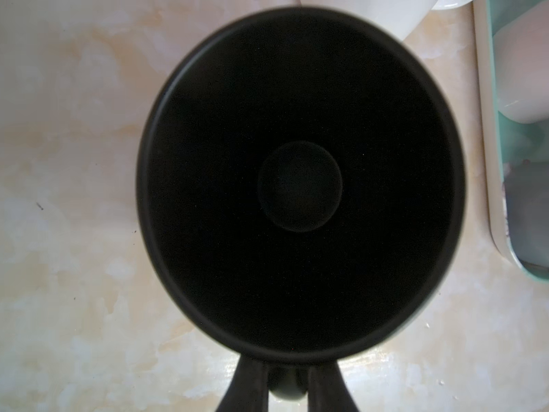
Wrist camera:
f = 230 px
From the lens, the surface at (x=117, y=17) is about 0.151 meters away.
The surface at (x=50, y=276) and the surface at (x=242, y=365) are 0.158 meters apart.
The surface at (x=129, y=297) and the surface at (x=35, y=239) sit about 0.066 meters from each other.
The surface at (x=471, y=380) sits 0.192 meters from the camera.
The surface at (x=242, y=365) lies at roughly 0.065 meters from the camera.
The segment joining the surface at (x=471, y=380) and the surface at (x=480, y=183) has a length of 0.155 meters.
The image puts the surface at (x=50, y=276) at a depth of 0.152 meters.
